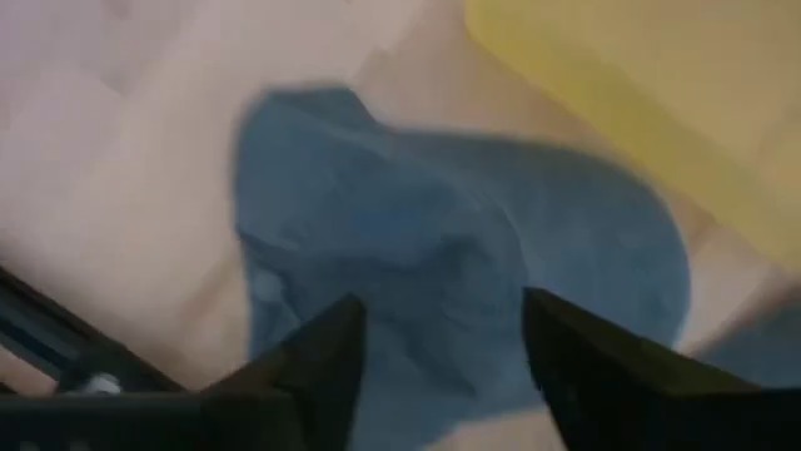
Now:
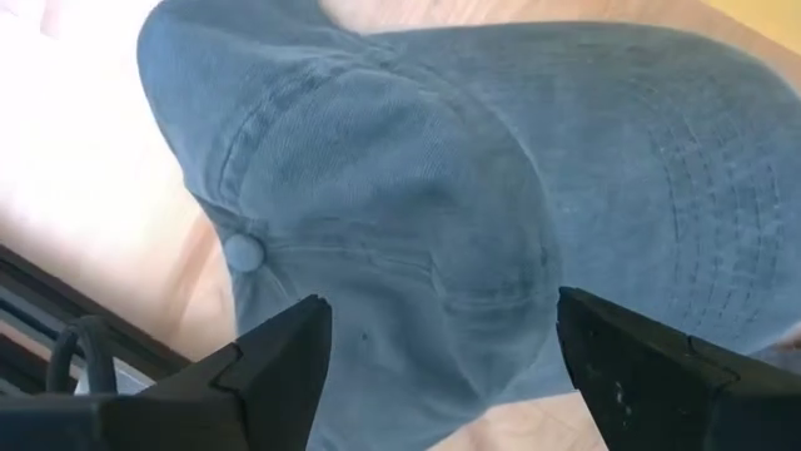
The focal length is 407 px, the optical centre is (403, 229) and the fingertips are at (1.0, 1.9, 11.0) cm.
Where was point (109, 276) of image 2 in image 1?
[118, 306]
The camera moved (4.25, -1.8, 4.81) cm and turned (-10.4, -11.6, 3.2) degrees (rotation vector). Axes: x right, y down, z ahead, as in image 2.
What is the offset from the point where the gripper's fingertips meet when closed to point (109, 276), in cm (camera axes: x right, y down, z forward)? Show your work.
Same point in image 1: (118, 306)
Lens distortion: small
With the camera's turn undone = (118, 306) rotated by (10.4, 11.6, -3.2) degrees = (233, 239)
Disparity in x = 233 - 109 = 124 px
Pixels from centre = 233 - 403 = -170 px
Depth = (focal length * move right - pixels from centre * move ahead) / disparity = (407 * 4.25 - (-170) * 4.81) / 124 = (1729.75 - (-817.7)) / 124 = 2547.45 / 124 = 20.5 cm
Right of the camera: about -15.0 cm
Down from the camera: about 2.4 cm
From the fingertips = (right, down, depth) - fingertips = (-15.0, 2.4, 20.5) - (1.0, 1.9, 11.0) = (-16.0, 0.5, 9.5) cm
Would the fingertips close on that exact spot? no
